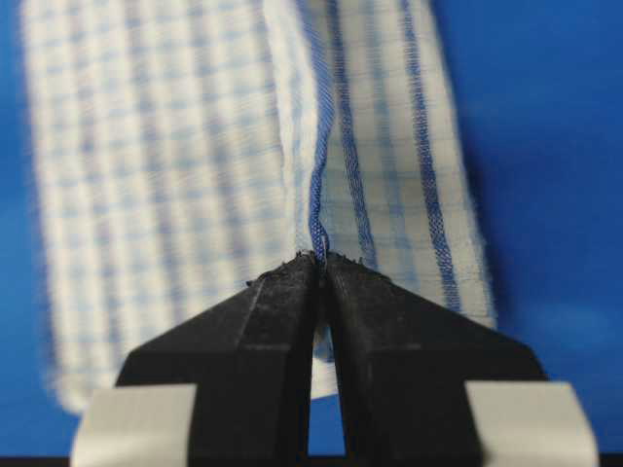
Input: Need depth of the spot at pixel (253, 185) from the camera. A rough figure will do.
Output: roughly 9 in
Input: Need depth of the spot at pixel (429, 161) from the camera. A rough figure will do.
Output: roughly 9 in
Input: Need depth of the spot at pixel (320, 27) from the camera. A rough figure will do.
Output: roughly 10 in
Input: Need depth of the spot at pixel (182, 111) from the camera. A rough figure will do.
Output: roughly 10 in
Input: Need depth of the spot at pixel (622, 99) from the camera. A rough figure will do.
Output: roughly 9 in
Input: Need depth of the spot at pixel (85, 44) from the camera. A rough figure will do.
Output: roughly 10 in
